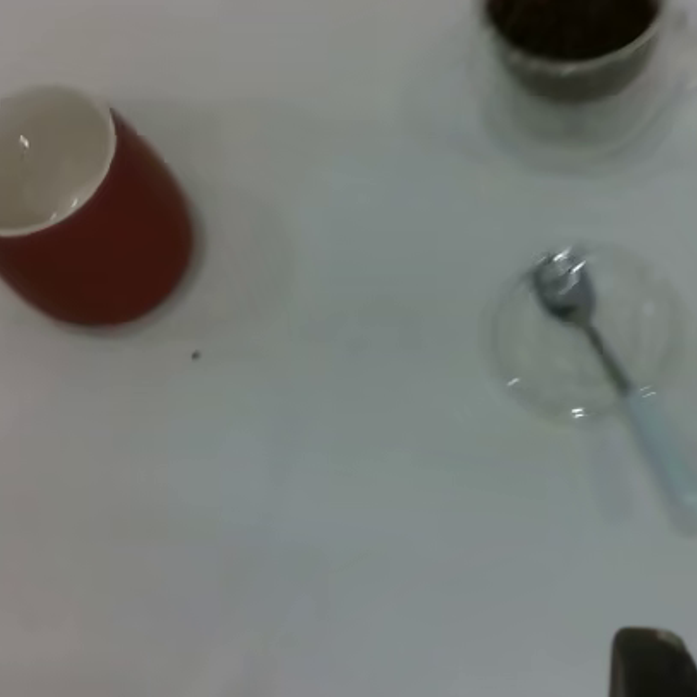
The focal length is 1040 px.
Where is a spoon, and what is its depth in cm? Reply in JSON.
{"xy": [562, 273], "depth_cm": 48.5}
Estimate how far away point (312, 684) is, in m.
0.436
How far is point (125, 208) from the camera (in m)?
0.455
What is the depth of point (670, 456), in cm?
44.8
